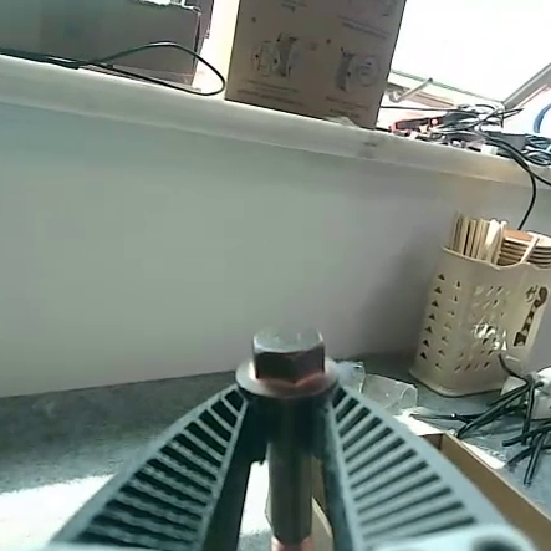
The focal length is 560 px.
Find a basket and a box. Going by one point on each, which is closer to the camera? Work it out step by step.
Basket: at (484, 310), depth ≈ 61.2 cm
Box: at (307, 56), depth ≈ 54.1 cm
Depths: 54.1 < 61.2
Closer to the camera: box
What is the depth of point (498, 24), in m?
1.215
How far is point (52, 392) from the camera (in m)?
0.495
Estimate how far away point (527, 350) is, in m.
0.677
